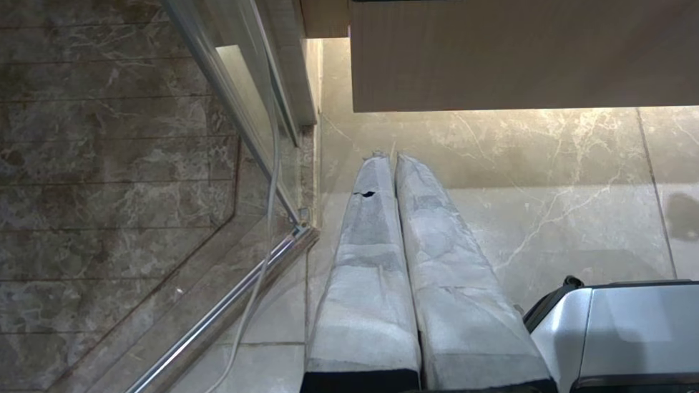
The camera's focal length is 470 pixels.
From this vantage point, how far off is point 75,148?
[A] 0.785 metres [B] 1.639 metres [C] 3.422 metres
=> A
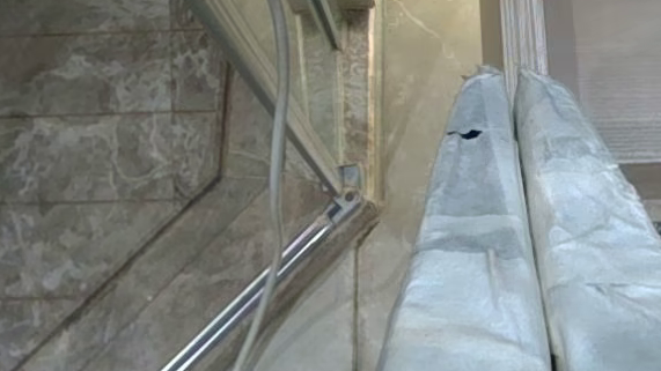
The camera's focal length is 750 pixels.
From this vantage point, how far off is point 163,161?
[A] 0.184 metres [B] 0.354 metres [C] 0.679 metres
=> C
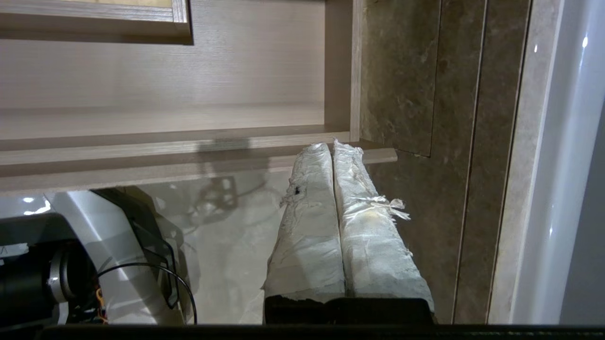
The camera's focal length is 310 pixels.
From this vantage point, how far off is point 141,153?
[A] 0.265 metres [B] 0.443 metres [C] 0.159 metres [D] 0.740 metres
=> B
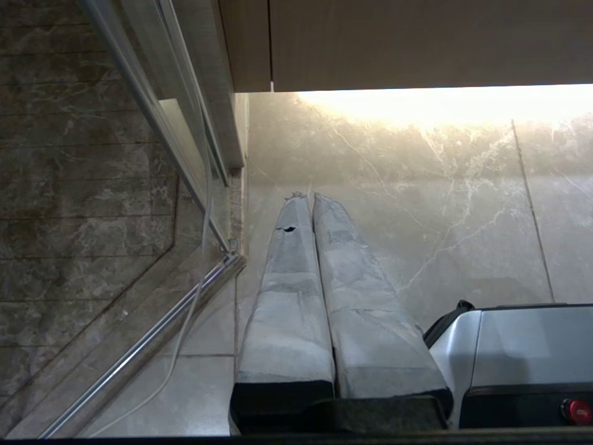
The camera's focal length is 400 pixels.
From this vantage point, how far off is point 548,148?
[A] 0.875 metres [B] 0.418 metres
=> A
